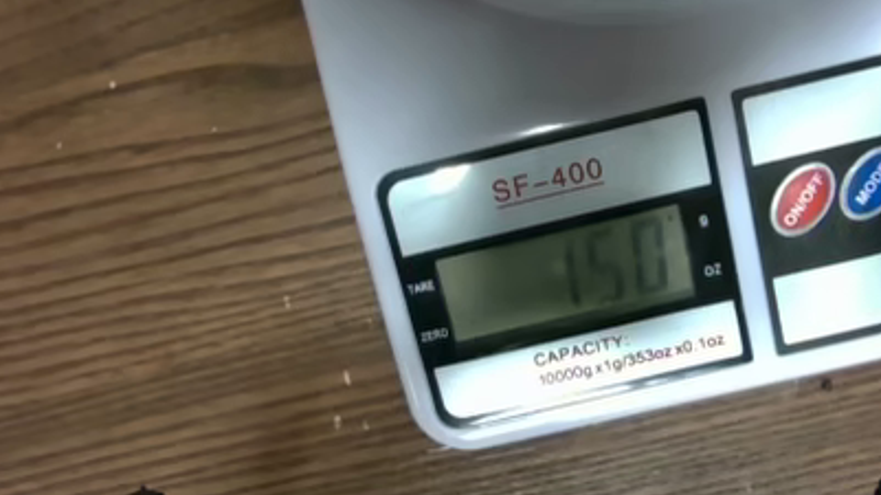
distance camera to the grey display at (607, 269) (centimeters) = 15
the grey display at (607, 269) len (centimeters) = 5
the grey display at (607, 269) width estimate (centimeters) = 2
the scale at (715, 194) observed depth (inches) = 6
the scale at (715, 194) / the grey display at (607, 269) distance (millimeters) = 27
